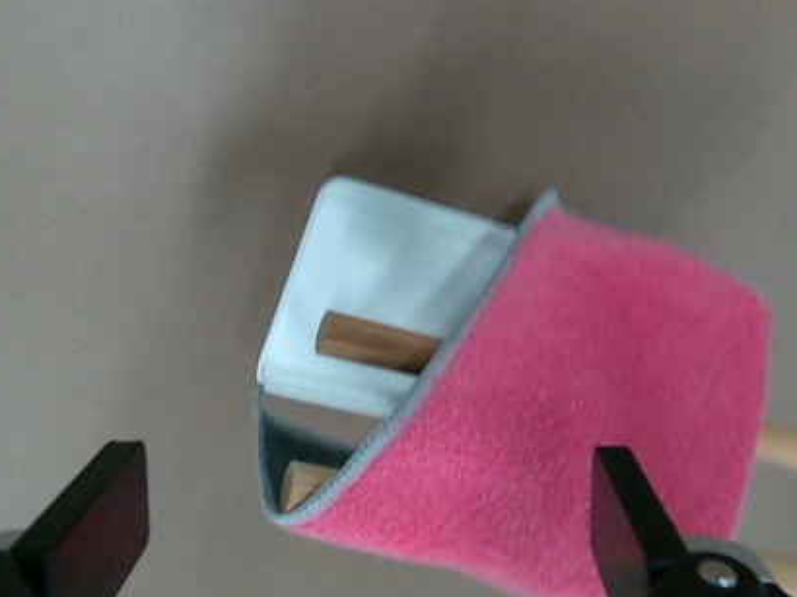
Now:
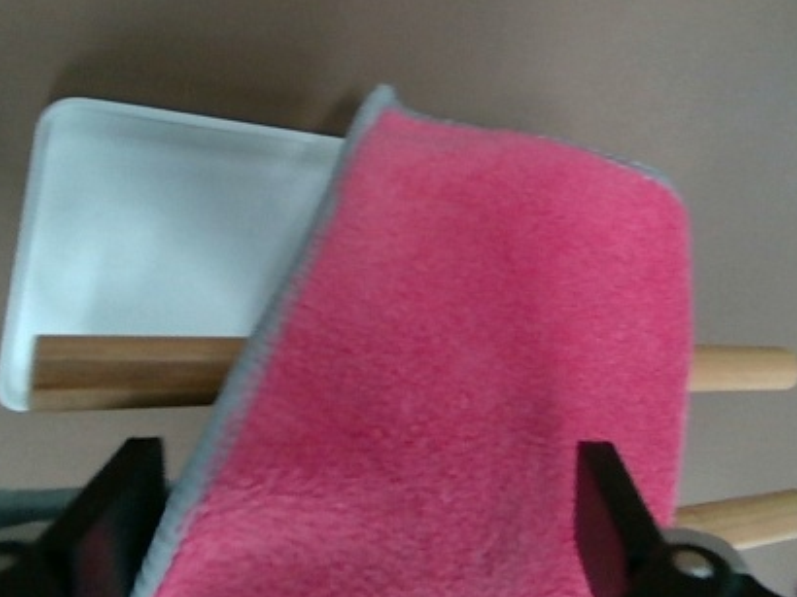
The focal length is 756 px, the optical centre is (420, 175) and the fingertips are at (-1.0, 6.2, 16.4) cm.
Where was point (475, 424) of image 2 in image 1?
[587, 421]
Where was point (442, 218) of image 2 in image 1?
[581, 284]
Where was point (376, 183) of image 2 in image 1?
[539, 253]
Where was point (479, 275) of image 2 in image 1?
[602, 326]
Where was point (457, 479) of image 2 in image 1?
[570, 451]
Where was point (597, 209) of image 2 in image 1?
[697, 299]
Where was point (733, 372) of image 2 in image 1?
out of view
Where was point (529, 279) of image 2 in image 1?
[638, 337]
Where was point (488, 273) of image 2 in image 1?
[609, 326]
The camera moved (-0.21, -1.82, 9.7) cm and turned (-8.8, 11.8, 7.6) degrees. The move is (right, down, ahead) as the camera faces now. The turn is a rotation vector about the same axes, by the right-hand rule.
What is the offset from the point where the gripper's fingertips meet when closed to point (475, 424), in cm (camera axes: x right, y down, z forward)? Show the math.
Match in image 1: (587, 421)
Lens distortion: small
With the camera's turn undone = (587, 421) rotated by (8.8, -11.8, -7.6) degrees = (447, 281)
Shift in y = 281 - 424 = -143 px
Pixels from centre = 281 - 175 = 106 px
Depth = (focal length · move down - pixels from centre · move ahead) / shift = (756 · (-1.82) - 106 · 9.7) / (-143) = (-1375.92 - 1028.2) / (-143) = -2404.12 / (-143) = 16.8 cm
Right of the camera = (x - centre x) · depth / focal length = (475 - 420) · 16.8 / 756 = 1.2 cm
Down from the camera = (y - centre y) · depth / focal length = (424 - 175) · 16.8 / 756 = 5.5 cm
From the fingertips = (right, down, depth) - fingertips = (1.2, 5.5, 16.8) - (-1.0, 6.2, 16.4) = (2.2, -0.7, 0.4) cm
Between the fingers? maybe
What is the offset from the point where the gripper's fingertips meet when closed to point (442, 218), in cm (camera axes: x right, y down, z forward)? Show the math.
Match in image 1: (581, 284)
Lens distortion: small
With the camera's turn undone = (581, 284) rotated by (8.8, -11.8, -7.6) degrees = (427, 155)
Shift in y = 155 - 218 = -63 px
Pixels from centre = 155 - 175 = -20 px
Depth = (focal length · move down - pixels from centre · move ahead) / shift = (756 · (-1.82) - (-20) · 9.7) / (-63) = (-1375.92 - (-194)) / (-63) = -1181.92 / (-63) = 18.8 cm
Right of the camera = (x - centre x) · depth / focal length = (442 - 420) · 18.8 / 756 = 0.5 cm
Down from the camera = (y - centre y) · depth / focal length = (218 - 175) · 18.8 / 756 = 1.1 cm
From the fingertips = (right, down, depth) - fingertips = (0.5, 1.1, 18.8) - (-1.0, 6.2, 16.4) = (1.5, -5.1, 2.4) cm
Between the fingers? no
